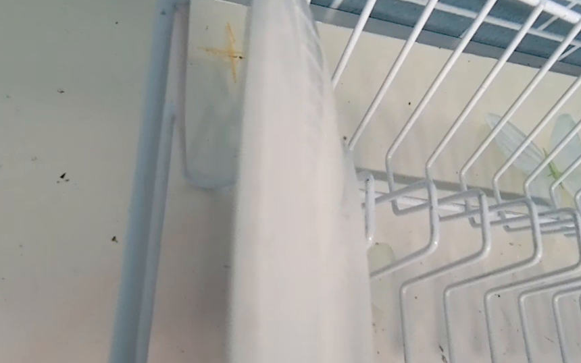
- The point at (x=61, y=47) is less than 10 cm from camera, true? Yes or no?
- No
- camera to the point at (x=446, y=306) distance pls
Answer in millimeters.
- 251 mm from the camera.
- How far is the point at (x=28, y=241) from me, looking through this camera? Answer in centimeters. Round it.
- Depth: 19 cm.
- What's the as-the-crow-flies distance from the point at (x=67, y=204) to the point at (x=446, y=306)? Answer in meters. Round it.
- My estimate is 0.20 m.
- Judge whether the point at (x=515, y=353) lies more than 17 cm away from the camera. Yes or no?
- Yes
